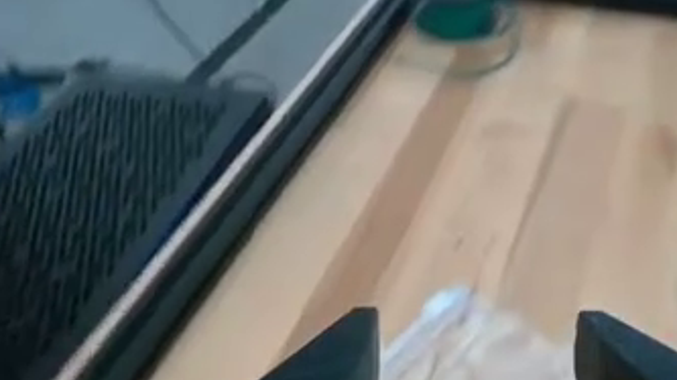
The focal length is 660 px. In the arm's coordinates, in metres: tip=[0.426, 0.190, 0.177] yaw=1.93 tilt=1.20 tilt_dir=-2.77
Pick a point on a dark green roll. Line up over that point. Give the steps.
Dark green roll: at (464, 9)
Going straight down, the gripper lands: below the picture
Offset right in the picture ≈ 0.016 m
Offset up in the picture ≈ 0.403 m
Picture right, in the arm's axes = (cos(yaw), sin(yaw)) = (cos(1.93), sin(1.93)) = (-0.352, 0.936)
Picture up, in the arm's axes = (-sin(yaw), cos(yaw)) = (-0.936, -0.352)
Move = offset right × picture right + offset up × picture up = 0.016 × (-0.352, 0.936) + 0.403 × (-0.936, -0.352) = (-0.383, -0.127) m
New position = tip + move = (0.426, 0.190) + (-0.383, -0.127) = (0.043, 0.063) m
Length of the move = √((-0.383)² + (-0.127)²) = 0.404 m
Lined up already (within 0.02 m)? 0.404 ≥ 0.02, so no
